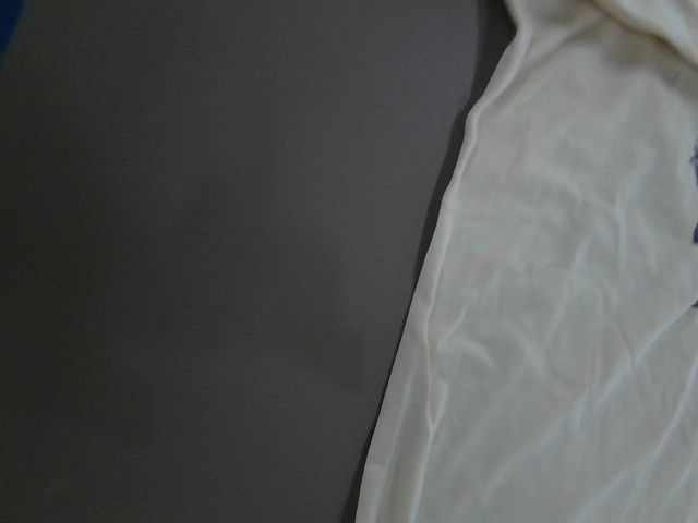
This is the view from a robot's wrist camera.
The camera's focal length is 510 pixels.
[request] How far does the point at (227,445) lie from the point of view of this shot, in centimeters? Just the number.
[reply] 19.1
[request] If you stretched a string from the point at (541,43) straight to the point at (115,437), how long would it be, in centimeters? Just the number.
[reply] 23.6
[request] Where along the depth axis is the point at (115,437), counting from the camera, in centimeters? Just the number.
[reply] 18.0
[request] Between the point at (211,187) and the point at (473,349), which is nearer the lens?
[reply] point at (211,187)
[request] Say the depth of the point at (541,43). Use centimeters. Just the number.
[reply] 22.4
